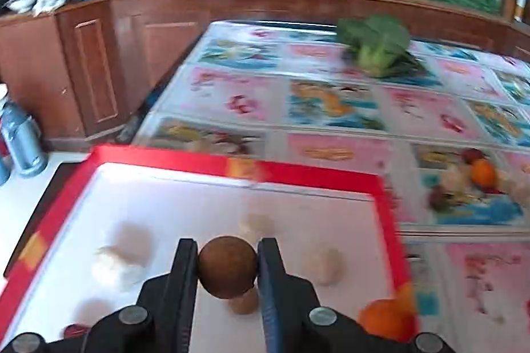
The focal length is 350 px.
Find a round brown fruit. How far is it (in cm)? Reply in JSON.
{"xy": [227, 266], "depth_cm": 10.7}
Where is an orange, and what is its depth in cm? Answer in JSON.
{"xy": [382, 318], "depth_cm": 17.5}
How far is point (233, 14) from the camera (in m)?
1.298
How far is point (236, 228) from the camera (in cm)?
27.0
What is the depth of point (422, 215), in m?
0.282
